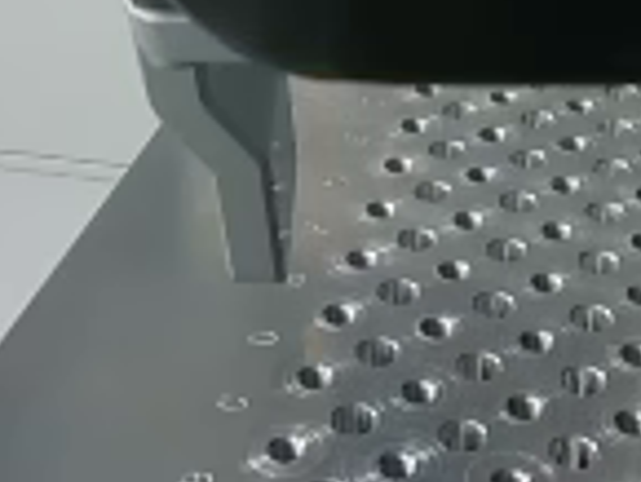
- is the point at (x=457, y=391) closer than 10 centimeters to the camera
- No.
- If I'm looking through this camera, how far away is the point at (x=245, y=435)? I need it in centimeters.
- Roughly 24 centimeters.
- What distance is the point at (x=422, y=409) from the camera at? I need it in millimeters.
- Roughly 248 millimeters.
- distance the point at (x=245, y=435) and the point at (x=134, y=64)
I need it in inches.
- Roughly 51 inches.
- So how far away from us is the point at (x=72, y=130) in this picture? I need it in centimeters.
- Roughly 156 centimeters.
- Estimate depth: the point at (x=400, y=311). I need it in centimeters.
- Roughly 27 centimeters.
